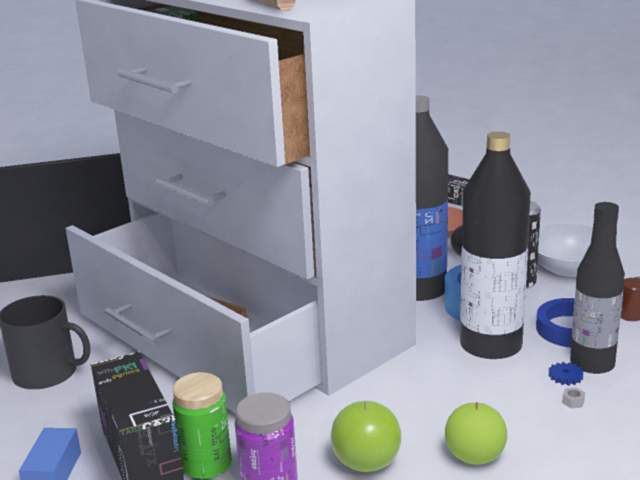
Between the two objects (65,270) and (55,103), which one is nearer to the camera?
(65,270)

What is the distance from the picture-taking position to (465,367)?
128.9cm

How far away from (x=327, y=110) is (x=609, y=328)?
0.48 m

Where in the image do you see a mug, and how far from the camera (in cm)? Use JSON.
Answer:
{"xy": [40, 344], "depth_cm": 126.2}

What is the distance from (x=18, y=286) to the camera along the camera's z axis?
1569mm

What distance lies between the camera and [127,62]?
1.25 m

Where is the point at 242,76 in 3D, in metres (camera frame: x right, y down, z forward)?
(-0.088, -0.186, 1.075)

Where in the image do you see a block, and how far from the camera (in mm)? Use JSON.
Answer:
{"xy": [52, 455], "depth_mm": 1097}

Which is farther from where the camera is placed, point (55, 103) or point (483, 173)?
point (55, 103)

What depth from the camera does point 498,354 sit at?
51.19 inches

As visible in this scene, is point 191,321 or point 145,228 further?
point 145,228

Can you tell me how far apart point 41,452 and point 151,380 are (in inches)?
5.95

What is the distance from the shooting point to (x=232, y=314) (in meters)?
1.13

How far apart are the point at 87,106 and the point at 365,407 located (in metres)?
1.65

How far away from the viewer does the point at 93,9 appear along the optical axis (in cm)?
126.7

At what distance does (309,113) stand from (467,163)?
957 millimetres

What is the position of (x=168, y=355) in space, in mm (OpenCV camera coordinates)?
(-205, 157, 1279)

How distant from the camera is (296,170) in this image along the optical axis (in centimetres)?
111.6

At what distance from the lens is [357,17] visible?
1.08 meters
